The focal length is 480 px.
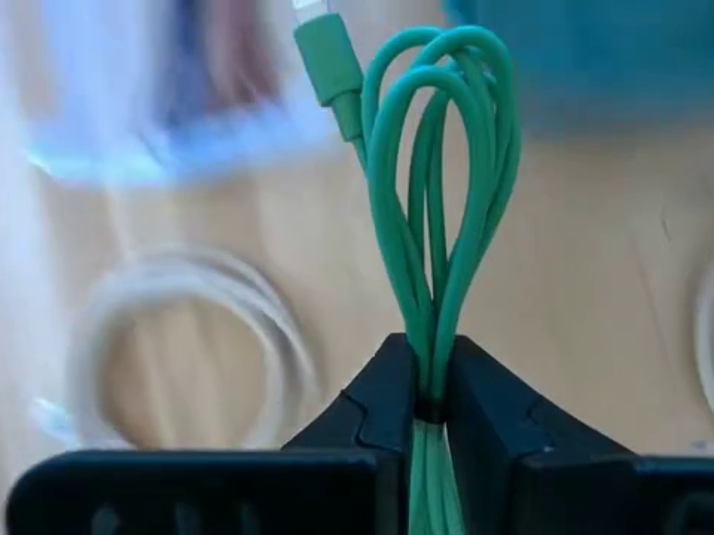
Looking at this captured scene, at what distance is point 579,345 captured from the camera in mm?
229

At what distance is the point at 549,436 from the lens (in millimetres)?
61

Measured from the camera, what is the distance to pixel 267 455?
0.117ft

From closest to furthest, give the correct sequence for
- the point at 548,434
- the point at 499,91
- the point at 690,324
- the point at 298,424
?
the point at 548,434, the point at 499,91, the point at 690,324, the point at 298,424

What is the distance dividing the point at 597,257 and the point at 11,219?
13.42 inches

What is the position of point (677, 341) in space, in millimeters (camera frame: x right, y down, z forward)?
(152, 35, 219)

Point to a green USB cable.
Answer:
(442, 195)

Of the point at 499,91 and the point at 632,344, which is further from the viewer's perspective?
the point at 632,344

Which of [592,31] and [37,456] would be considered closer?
[592,31]

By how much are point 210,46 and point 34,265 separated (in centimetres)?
17.1

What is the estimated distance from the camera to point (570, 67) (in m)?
0.229

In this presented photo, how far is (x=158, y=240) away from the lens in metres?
0.283

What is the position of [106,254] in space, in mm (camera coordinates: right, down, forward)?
(-148, -7, 291)

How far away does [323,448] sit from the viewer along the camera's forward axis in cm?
5.9

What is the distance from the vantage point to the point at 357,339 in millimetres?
255

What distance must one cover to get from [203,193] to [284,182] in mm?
49

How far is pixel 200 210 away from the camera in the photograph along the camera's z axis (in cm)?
27.7
